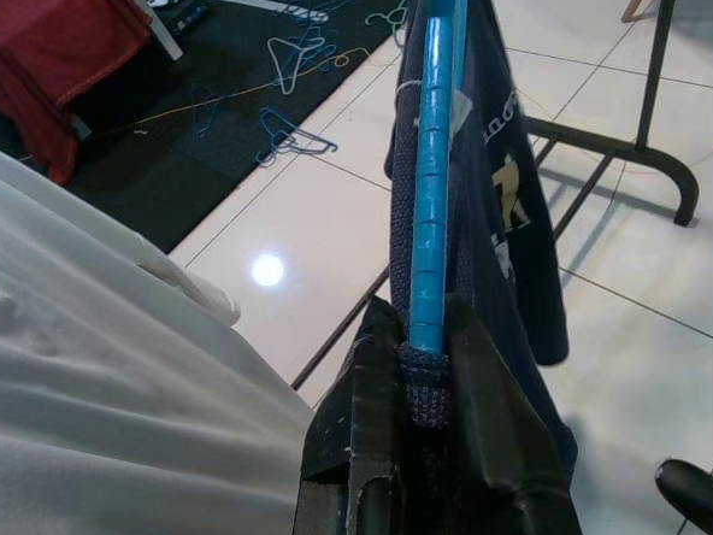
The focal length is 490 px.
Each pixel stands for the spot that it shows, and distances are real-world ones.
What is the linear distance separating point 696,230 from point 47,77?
1549mm

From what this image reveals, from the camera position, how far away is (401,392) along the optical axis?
0.072 meters

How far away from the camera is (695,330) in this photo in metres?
0.785

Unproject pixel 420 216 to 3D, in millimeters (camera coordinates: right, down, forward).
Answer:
(12, -10, 92)

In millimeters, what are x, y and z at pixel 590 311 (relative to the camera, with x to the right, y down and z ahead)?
(406, 77, 844)

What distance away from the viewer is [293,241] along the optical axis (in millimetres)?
1094

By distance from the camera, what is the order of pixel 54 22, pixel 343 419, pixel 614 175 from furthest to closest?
pixel 54 22
pixel 614 175
pixel 343 419

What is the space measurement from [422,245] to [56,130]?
1.603 m

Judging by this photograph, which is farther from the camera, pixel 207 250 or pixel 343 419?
pixel 207 250

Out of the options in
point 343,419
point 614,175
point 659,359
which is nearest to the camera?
point 343,419

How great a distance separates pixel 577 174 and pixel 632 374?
41.4cm

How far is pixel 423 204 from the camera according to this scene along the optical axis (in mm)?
92

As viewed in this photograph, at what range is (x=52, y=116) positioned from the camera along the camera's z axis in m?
1.361

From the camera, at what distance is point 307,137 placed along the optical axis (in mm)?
1264

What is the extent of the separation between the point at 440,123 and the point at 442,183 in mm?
17

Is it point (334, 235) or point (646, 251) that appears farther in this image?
point (334, 235)

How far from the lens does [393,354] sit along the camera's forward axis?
7.8cm

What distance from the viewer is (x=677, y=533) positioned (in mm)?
661

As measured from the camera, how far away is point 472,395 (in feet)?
0.224

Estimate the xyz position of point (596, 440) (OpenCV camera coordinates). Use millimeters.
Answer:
(367, 264, 743)

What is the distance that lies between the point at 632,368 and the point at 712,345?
12.6cm

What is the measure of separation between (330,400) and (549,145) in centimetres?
95.8
